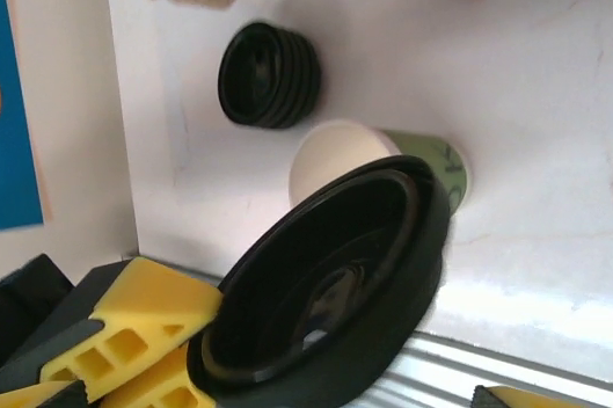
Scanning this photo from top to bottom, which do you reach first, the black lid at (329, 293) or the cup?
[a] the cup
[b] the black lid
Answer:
a
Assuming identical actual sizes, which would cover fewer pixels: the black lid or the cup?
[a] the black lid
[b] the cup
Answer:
b
